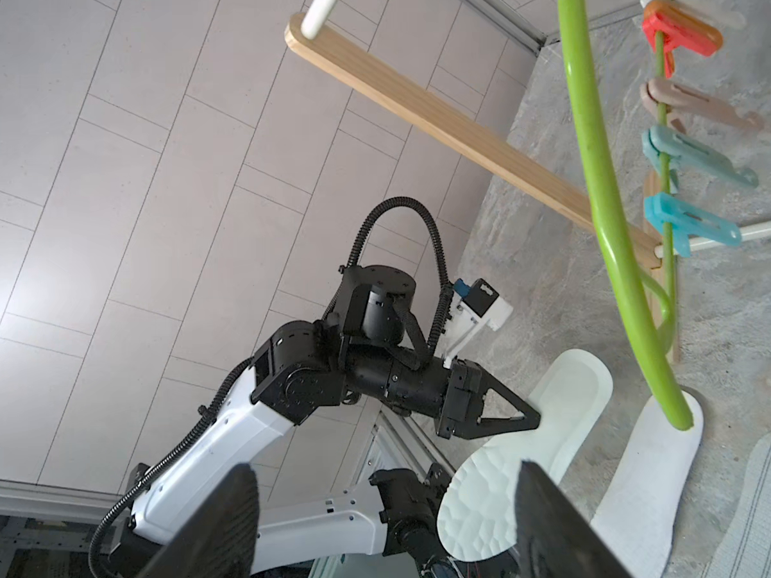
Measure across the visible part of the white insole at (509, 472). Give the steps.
True span ≈ 23.8 cm
Edges: (451, 554), (594, 356)
Apparent span = √((594 − 451)² + (554 − 356)²) = 244 px
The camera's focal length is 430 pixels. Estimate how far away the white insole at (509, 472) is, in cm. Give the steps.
Distance from the camera = focal length × true span ÷ apparent span = 430 × 23.8 ÷ 244 = 41.9 cm
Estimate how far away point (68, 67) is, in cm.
64.6
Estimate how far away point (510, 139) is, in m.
0.832
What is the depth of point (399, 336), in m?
0.438
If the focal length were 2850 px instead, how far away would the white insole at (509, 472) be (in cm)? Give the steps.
Distance from the camera = focal length × true span ÷ apparent span = 2850 × 23.8 ÷ 244 = 278.0 cm
